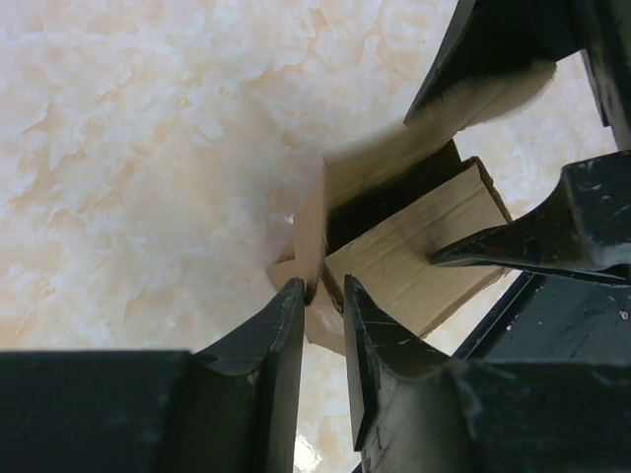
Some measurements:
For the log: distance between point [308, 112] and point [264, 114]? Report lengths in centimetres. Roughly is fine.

3 centimetres

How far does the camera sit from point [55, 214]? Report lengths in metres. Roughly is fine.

0.23 metres

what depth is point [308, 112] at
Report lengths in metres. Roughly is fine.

0.30 metres

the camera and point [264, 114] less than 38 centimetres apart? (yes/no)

yes

